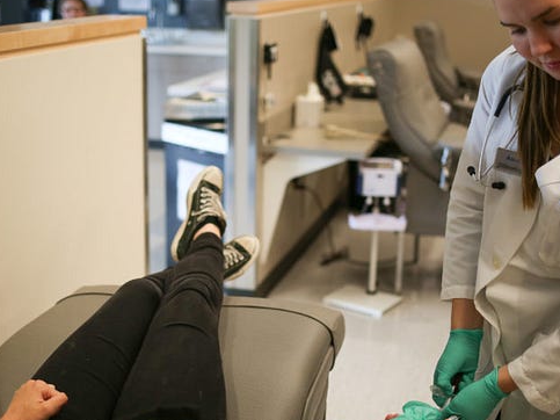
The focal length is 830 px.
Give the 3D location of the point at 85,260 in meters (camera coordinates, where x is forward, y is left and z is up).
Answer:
(2.16, 0.51, -0.13)

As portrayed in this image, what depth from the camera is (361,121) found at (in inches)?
145

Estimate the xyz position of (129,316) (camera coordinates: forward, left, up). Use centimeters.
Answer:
(163, 30, -21)

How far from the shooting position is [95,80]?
217cm

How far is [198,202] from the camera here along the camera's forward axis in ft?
7.25

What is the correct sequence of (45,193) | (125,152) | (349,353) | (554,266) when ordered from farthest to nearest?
(349,353) > (125,152) > (45,193) > (554,266)

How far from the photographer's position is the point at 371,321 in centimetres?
325

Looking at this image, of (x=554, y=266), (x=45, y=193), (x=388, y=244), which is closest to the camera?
(x=554, y=266)

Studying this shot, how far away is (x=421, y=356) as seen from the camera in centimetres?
294

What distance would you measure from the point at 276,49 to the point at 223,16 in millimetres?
3686

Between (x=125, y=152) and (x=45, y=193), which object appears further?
(x=125, y=152)

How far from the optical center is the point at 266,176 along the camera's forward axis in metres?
3.29

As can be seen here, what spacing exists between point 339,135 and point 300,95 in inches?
17.2

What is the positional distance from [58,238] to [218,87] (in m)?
1.75

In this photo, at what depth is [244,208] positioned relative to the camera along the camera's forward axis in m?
3.23

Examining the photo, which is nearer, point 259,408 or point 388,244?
point 259,408

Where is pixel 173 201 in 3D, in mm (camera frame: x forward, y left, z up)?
(3427, 444, 36)

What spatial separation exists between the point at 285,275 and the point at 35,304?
1910mm

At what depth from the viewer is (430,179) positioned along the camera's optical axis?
3316mm

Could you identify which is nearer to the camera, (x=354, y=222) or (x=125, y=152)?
(x=125, y=152)

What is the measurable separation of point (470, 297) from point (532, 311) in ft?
0.47

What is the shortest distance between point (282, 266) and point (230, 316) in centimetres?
190

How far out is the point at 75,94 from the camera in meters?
2.06
